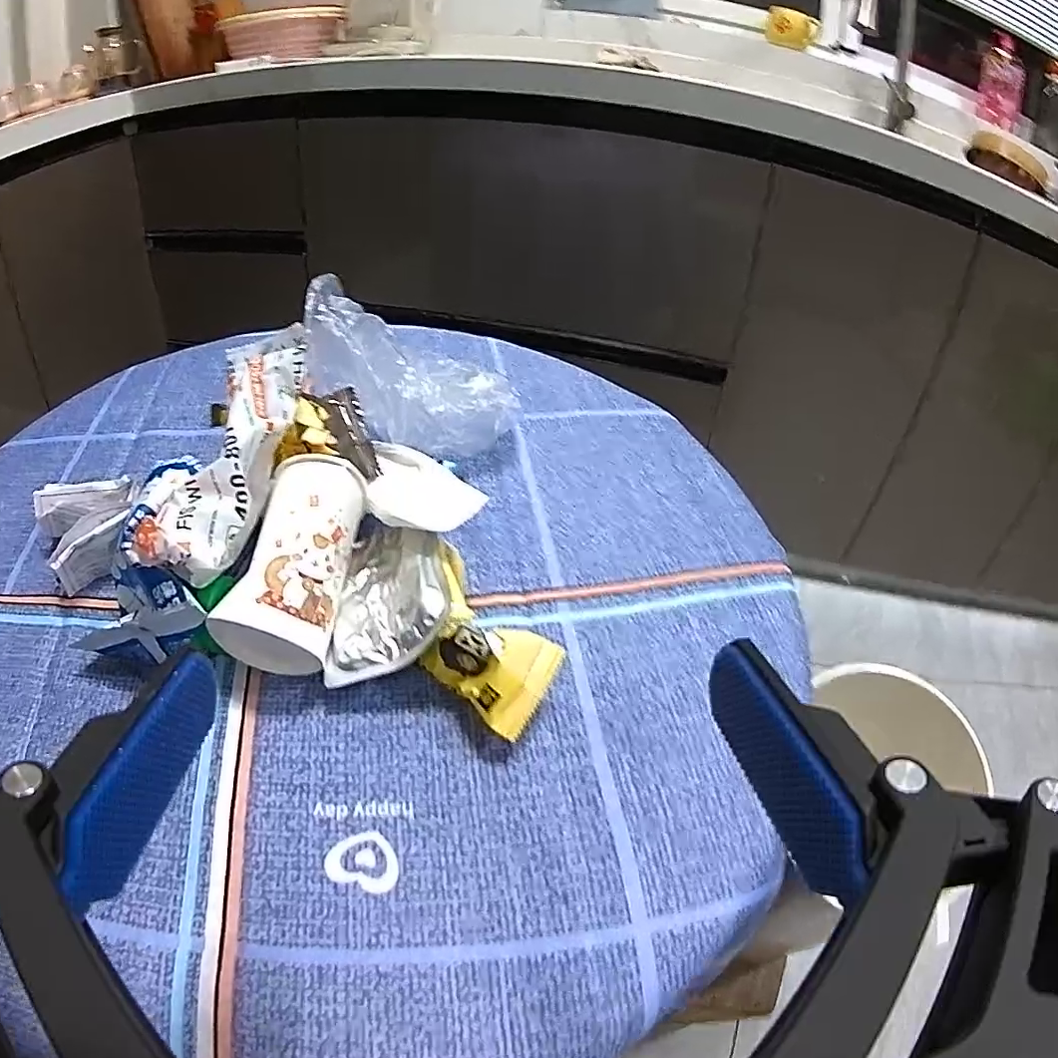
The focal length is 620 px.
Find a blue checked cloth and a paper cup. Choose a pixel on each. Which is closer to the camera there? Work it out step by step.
Blue checked cloth: at (571, 880), depth ≈ 18.8 cm
Paper cup: at (272, 622), depth ≈ 22.5 cm
Comparison: 18.8 < 22.5
Answer: blue checked cloth
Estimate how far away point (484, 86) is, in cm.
68.7
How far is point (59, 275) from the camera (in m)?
0.80
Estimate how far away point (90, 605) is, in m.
0.28
